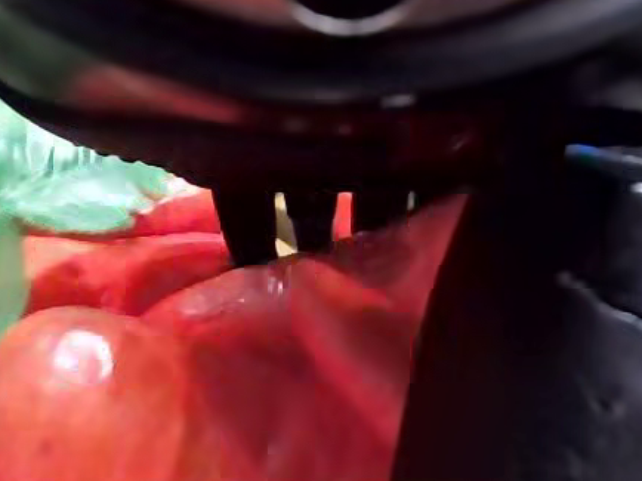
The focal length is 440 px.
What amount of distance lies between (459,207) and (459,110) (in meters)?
0.03

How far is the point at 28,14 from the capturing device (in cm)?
4.5

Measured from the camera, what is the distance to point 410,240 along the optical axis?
0.252 ft

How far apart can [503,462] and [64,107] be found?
0.07 m

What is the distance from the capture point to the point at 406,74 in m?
0.05

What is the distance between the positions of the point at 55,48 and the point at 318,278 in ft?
0.17

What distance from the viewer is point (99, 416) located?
68 millimetres

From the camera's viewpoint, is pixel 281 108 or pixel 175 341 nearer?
pixel 281 108

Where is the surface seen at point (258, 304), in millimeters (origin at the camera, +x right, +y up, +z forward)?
(-13, -13, 88)

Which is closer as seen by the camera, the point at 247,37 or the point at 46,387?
the point at 247,37

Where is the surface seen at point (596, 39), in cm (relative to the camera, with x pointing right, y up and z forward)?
(2.6, 1.9, 4.4)

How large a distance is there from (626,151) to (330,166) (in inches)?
1.45

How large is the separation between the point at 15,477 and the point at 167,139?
0.06m

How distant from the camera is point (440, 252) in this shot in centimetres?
7.4

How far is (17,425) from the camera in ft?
0.22

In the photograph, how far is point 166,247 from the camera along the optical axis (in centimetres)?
12.3

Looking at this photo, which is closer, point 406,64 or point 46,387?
point 406,64

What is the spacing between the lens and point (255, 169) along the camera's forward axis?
70mm

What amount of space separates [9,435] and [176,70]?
0.06 m

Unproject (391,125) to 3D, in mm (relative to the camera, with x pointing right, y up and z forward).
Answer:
(8, 13, 52)

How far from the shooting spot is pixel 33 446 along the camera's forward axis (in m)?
0.07
